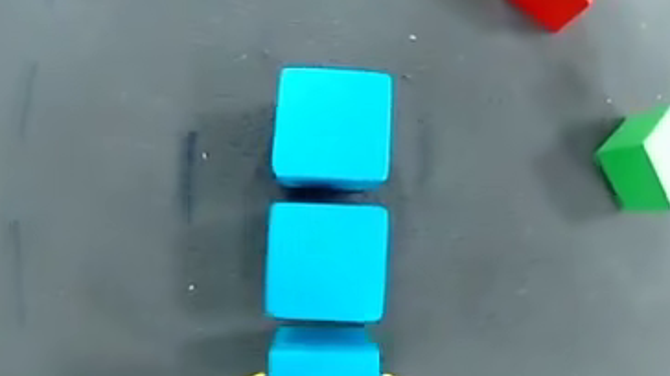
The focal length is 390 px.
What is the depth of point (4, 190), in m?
0.126
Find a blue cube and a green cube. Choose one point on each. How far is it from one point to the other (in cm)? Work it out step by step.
Blue cube: at (332, 128), depth: about 9.7 cm
Green cube: at (646, 159), depth: about 10.1 cm
Offset across the image: about 11.4 cm
Depth offset = 10.1 - 9.7 = 0.4 cm
Total distance = sqrt(offset across the image^2 + depth offset^2) = sqrt(11.4^2 + 0.4^2) = 11.4 cm
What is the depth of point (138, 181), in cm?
12.7
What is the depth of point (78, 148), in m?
0.127
